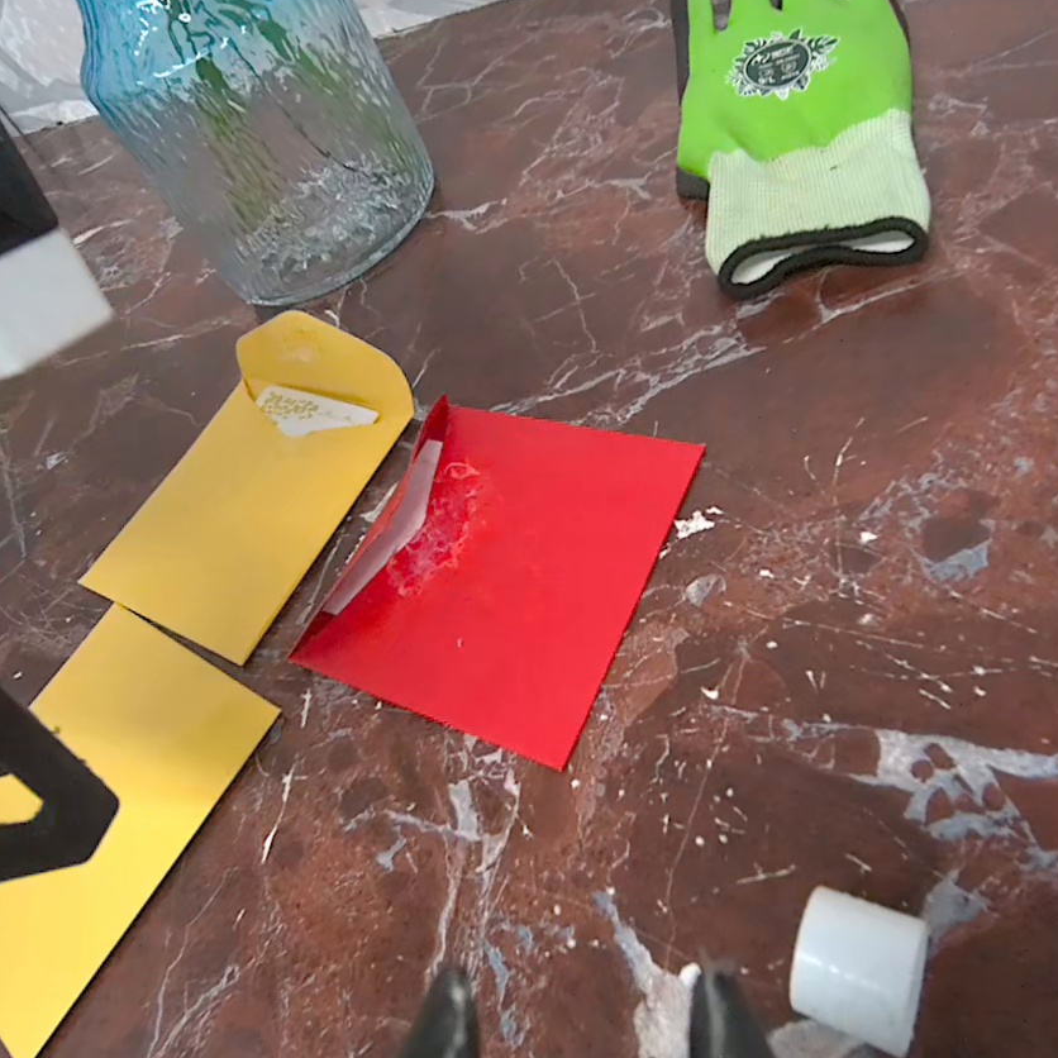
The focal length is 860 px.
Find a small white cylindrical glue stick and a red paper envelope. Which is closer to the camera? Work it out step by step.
Small white cylindrical glue stick: pixel (854, 951), depth ≈ 16.6 cm
Red paper envelope: pixel (475, 614), depth ≈ 27.4 cm
Compare the depths: 16.6 < 27.4
Answer: small white cylindrical glue stick
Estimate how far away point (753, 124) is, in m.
0.36
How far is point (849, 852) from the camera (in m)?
0.20
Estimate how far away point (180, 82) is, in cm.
34.7
